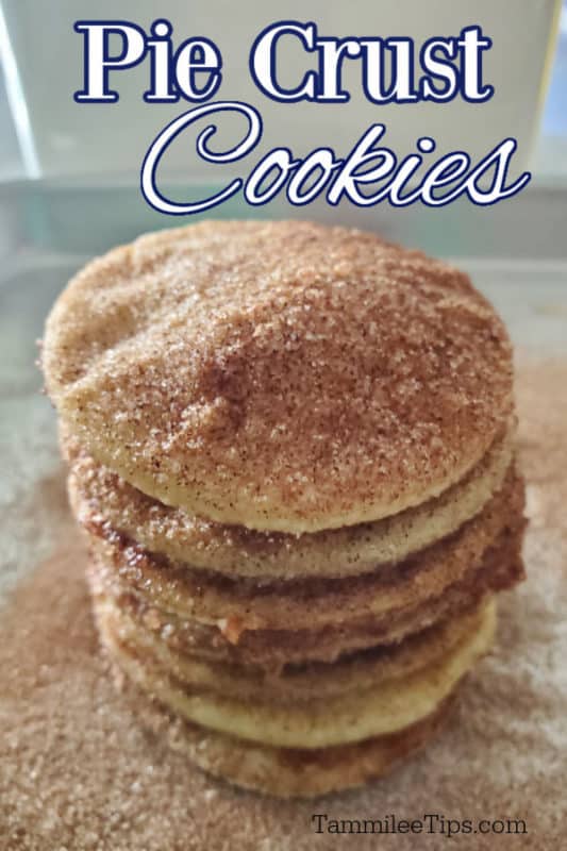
Let's figure out how wide the stack of cookies near (289, 490) is. (Unit: centimetres) Digits only.

6.1

How much length does the top cookie near (279, 371) have (centimetres)? Digits only.

6.4

Say the depth of the top cookie near (279, 371). (Unit: centimetres) Digits only.

18.5

what depth is the stack of cookies near (289, 490) at
(Unit: centimetres) Digits only.

17.6

